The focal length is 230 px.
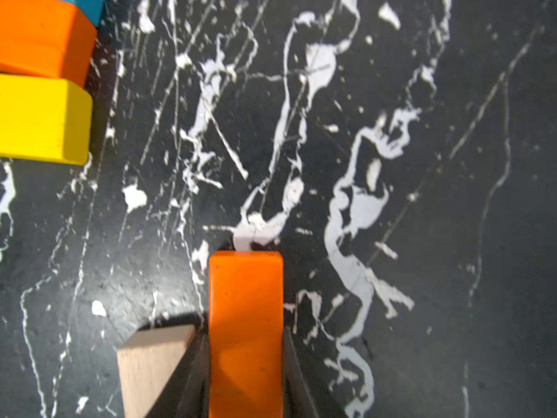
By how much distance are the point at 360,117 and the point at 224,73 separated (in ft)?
0.21

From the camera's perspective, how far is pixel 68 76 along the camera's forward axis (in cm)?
8.8

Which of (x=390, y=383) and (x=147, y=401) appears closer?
(x=147, y=401)

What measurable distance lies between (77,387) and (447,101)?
204 millimetres

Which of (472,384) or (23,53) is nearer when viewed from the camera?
(23,53)

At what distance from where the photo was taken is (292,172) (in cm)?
10.5

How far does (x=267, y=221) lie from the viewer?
0.10 metres

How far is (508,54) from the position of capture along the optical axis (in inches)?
4.50

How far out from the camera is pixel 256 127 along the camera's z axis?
104 millimetres

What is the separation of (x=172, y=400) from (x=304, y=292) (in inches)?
2.48

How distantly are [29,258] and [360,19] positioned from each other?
0.18 metres

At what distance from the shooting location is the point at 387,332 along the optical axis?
0.11 m

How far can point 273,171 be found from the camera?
0.10 m

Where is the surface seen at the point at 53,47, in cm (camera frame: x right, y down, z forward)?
(-9.0, -6.1, 8.3)

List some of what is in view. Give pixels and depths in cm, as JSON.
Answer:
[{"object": "loose orange bar", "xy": [246, 289], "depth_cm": 8.4}, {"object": "wood block", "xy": [154, 358], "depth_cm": 8.3}]

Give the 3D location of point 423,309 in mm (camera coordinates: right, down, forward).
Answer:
(61, 41, 110)

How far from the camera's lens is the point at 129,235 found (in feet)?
0.32
